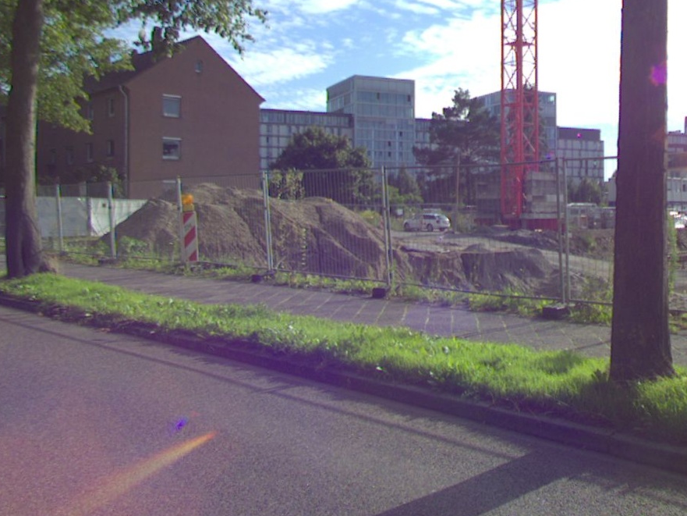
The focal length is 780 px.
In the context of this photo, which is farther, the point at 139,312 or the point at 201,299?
the point at 201,299

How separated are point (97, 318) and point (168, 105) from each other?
48248 mm

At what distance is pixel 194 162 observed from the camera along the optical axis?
54380mm

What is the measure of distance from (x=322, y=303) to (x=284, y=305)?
1.87 feet

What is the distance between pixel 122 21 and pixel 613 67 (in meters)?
15.5

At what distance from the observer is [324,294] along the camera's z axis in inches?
508

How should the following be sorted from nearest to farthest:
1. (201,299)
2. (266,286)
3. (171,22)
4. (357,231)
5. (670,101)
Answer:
(670,101), (201,299), (266,286), (171,22), (357,231)

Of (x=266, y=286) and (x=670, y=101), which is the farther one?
(x=266, y=286)

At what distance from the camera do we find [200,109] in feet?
179

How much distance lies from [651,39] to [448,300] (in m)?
6.61

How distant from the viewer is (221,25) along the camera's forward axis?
52.4 ft

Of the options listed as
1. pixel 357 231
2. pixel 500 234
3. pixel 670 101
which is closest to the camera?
pixel 670 101

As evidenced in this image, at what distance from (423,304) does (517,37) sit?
5042 cm

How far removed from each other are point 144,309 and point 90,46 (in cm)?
1897

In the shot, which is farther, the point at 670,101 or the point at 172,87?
the point at 172,87

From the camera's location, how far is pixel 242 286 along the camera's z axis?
14.3 m

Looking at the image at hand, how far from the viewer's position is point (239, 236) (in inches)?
1242

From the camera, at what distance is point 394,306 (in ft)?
36.9

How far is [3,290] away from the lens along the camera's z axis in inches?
573

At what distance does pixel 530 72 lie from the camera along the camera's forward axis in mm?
55806

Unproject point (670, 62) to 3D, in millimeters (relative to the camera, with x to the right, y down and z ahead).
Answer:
(2270, -1319, 5060)

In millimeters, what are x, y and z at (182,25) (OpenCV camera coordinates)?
(-3172, -4550, 16118)

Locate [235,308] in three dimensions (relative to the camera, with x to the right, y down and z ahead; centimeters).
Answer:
(-138, 63, 1078)
